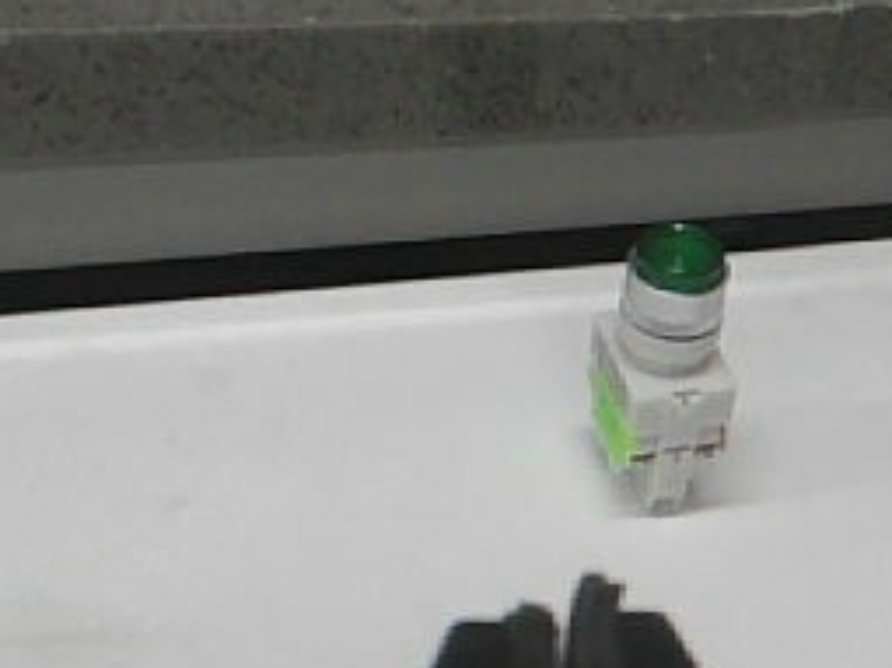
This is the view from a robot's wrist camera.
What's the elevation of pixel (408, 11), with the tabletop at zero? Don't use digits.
Ninety-six millimetres.

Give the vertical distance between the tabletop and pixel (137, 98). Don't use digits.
Seventy-six millimetres.

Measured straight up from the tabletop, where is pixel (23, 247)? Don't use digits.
Seventeen millimetres.

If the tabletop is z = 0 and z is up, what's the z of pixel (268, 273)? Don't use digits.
Zero millimetres.

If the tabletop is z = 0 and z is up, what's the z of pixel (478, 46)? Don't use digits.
Eighty-eight millimetres.

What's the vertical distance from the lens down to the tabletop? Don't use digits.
Three hundred thirty-two millimetres.

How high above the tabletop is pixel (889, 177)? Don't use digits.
Twenty millimetres.

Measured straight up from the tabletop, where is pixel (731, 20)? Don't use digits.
Ninety-four millimetres.

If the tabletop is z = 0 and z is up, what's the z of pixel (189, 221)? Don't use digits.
Twenty-three millimetres.

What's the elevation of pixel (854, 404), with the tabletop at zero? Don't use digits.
Zero millimetres.

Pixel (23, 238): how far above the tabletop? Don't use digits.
Twenty millimetres.

